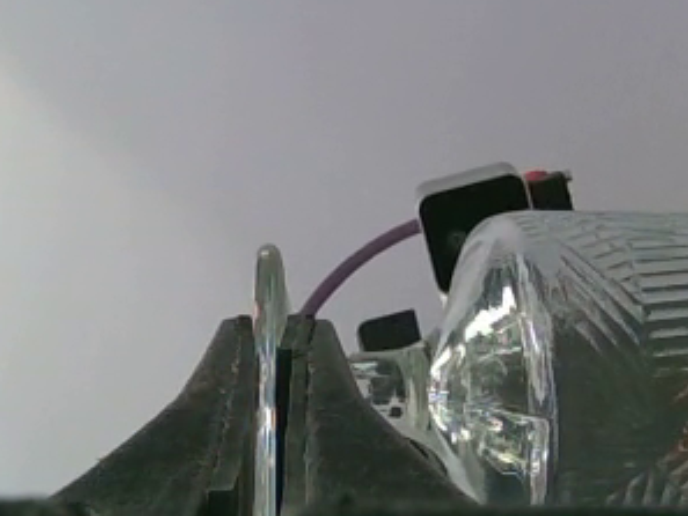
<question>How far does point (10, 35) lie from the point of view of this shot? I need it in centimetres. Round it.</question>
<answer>approximately 85cm</answer>
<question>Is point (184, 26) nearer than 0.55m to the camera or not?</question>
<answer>no</answer>
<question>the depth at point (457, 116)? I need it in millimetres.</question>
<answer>approximately 826mm</answer>
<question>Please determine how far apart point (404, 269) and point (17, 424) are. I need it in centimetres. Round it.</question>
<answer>approximately 41cm</answer>
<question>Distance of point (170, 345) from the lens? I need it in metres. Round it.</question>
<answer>approximately 0.87m</answer>
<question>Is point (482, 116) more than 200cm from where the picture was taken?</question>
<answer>no</answer>
